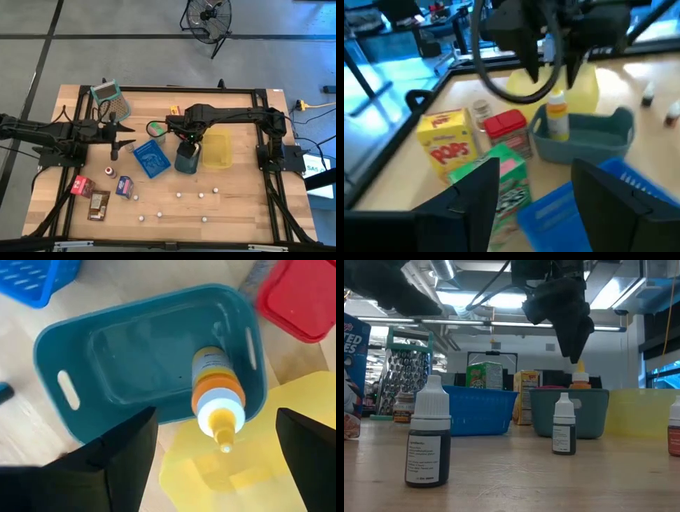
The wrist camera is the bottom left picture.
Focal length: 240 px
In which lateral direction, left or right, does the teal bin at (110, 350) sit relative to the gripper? left
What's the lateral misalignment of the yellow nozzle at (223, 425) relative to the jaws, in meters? right: 0.003
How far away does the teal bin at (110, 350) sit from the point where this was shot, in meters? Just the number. 0.220
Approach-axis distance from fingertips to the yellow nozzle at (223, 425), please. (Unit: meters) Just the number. 0.014
